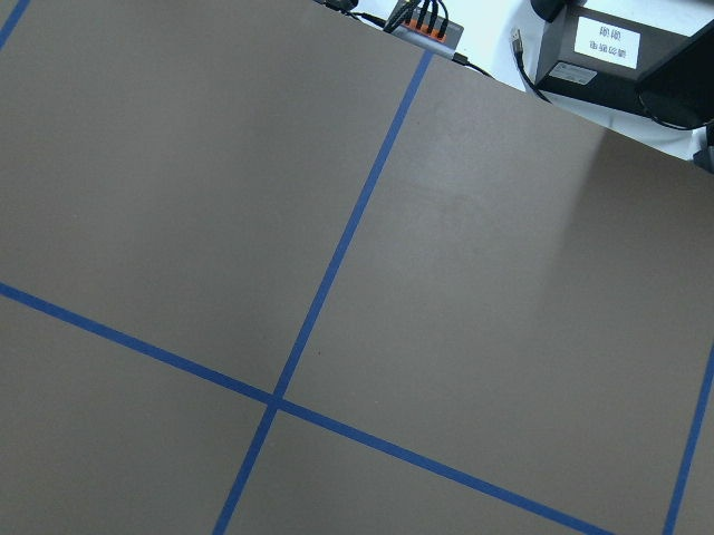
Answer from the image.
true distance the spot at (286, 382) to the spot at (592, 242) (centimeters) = 34.6
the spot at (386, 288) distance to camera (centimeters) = 51.1
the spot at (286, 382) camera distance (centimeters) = 48.7
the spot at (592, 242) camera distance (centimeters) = 54.0
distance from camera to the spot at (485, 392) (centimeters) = 50.3
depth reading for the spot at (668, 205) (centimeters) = 55.6
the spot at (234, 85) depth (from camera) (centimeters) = 53.2
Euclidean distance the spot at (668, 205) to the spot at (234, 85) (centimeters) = 47.9
